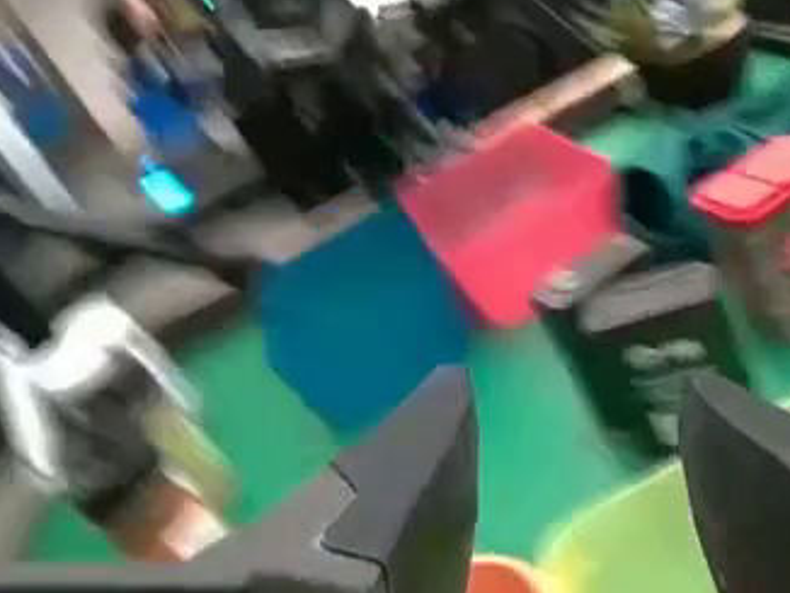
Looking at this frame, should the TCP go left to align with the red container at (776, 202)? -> No
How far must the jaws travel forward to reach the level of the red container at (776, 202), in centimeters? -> 25 centimeters
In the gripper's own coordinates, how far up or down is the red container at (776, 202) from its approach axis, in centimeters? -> Down by 4 centimeters
